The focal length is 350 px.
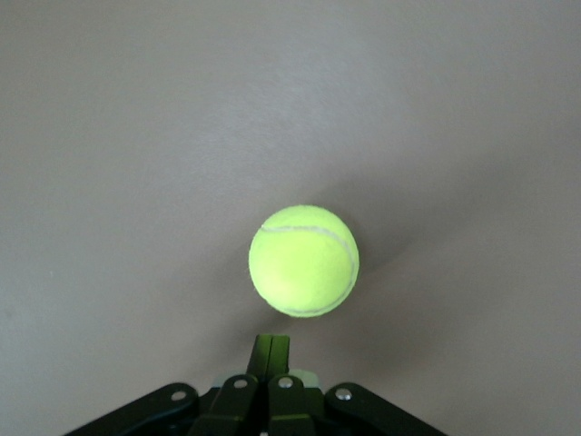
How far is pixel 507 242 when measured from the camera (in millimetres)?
234

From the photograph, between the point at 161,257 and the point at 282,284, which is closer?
the point at 282,284

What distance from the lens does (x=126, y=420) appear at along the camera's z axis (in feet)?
0.321

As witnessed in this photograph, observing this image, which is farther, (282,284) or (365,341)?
(365,341)

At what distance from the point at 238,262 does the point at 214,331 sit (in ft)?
0.173

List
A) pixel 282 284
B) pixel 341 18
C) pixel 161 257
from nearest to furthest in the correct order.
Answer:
pixel 282 284, pixel 341 18, pixel 161 257

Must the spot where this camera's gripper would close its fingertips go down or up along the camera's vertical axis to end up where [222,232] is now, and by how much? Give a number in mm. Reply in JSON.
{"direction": "up", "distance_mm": 55}

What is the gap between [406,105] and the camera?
0.226 metres

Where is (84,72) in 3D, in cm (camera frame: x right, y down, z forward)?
(-13.7, -9.8, 22.8)

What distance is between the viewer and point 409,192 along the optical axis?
9.14 inches

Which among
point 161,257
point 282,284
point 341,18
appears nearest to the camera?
point 282,284

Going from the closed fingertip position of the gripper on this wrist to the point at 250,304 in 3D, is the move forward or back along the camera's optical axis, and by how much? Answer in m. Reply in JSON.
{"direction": "forward", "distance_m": 0.080}

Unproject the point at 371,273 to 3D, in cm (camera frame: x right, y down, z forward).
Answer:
(5.3, 3.5, 24.0)

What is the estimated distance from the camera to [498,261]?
9.30 inches

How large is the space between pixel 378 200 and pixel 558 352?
0.166 metres

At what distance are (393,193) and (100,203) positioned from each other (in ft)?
0.650

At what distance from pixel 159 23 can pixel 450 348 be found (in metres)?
0.292

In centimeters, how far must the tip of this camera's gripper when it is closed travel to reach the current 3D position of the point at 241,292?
8.4

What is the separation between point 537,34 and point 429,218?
0.430 ft

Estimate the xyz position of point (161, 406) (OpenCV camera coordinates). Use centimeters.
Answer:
(-3.9, 5.5, 10.4)

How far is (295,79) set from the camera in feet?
0.740

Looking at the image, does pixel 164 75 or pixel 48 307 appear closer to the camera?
pixel 164 75

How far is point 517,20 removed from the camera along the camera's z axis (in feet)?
0.714

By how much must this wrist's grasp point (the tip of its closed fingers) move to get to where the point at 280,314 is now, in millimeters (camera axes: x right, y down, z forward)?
(1, 2, 80)

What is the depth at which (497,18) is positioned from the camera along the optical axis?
218 mm

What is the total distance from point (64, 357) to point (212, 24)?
253mm

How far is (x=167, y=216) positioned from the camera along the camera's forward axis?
23.8 cm
